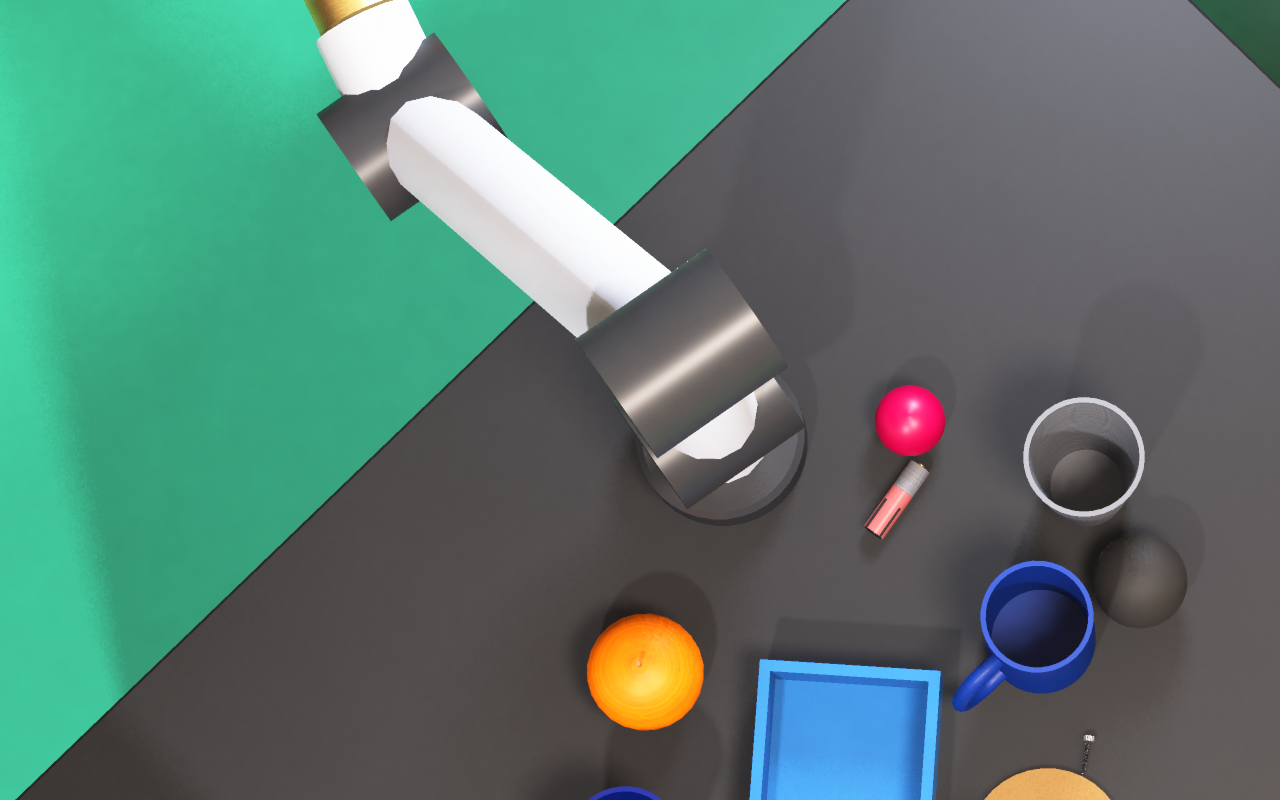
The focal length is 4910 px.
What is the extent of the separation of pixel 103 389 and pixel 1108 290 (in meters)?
1.197

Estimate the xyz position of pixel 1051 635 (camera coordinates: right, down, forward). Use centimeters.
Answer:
(24.8, 14.2, 296.3)

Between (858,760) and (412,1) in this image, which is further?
(412,1)

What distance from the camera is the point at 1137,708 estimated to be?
2.954 metres

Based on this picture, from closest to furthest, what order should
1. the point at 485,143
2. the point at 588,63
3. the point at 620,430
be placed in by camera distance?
the point at 485,143 → the point at 620,430 → the point at 588,63

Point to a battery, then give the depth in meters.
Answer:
[896,499], 2.976 meters

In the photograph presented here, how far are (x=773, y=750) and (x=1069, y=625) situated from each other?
194mm

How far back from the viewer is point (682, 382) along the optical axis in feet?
8.471

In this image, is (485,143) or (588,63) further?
(588,63)

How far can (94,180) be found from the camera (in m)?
3.985

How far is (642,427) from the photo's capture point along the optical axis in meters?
2.585

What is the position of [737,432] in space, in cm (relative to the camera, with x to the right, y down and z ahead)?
(5.6, 1.9, 280.6)

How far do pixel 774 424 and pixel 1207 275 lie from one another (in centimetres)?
30.7

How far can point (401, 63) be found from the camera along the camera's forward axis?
288.9 centimetres

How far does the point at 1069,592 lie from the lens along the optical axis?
2935mm

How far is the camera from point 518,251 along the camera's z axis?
2.723 metres

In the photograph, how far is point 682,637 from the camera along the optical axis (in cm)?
294.0

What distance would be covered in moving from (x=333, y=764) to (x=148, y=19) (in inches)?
45.58
